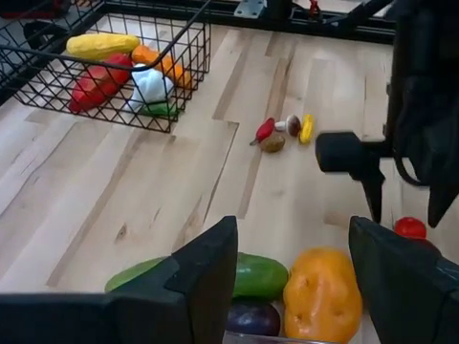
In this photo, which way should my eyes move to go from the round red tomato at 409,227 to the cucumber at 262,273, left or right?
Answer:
left
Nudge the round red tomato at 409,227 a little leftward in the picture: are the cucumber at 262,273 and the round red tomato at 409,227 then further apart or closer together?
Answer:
closer together
